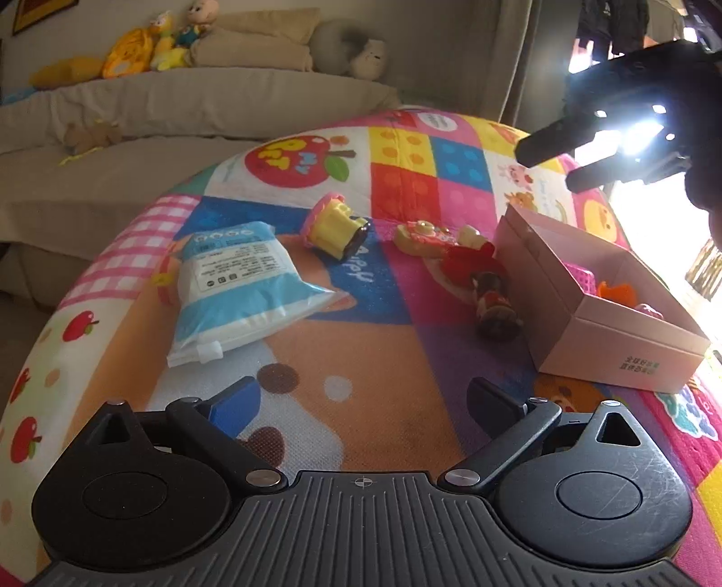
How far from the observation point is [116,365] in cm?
14.9

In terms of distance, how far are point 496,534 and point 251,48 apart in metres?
1.357

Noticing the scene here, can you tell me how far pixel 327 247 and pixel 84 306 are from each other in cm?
20.5

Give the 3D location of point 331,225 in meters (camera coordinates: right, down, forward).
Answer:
(-0.025, -0.060, 0.275)

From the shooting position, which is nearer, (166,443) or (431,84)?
(166,443)

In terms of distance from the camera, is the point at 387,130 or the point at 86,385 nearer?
the point at 86,385

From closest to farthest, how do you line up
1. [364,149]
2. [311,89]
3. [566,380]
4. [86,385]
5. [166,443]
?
[166,443] → [86,385] → [566,380] → [364,149] → [311,89]

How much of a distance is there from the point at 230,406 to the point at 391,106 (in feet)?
3.692

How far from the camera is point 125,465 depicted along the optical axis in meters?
0.054

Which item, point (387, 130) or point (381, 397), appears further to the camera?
point (387, 130)

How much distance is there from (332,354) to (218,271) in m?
0.083

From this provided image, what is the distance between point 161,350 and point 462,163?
48.6cm

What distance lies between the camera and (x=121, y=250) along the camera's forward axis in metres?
0.240

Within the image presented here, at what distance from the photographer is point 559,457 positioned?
61 mm

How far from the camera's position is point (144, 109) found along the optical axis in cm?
94.9

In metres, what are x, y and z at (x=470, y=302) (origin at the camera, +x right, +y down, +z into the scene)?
(0.094, 0.004, 0.283)

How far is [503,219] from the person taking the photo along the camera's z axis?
349 millimetres

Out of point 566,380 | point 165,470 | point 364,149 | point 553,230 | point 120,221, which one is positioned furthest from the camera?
point 120,221

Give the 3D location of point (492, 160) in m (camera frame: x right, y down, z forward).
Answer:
(0.223, -0.235, 0.512)

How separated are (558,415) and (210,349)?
148 millimetres

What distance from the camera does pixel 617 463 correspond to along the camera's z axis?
0.053 m

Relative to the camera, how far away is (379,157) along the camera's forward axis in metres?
0.441

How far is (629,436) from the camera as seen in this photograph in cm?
6.6
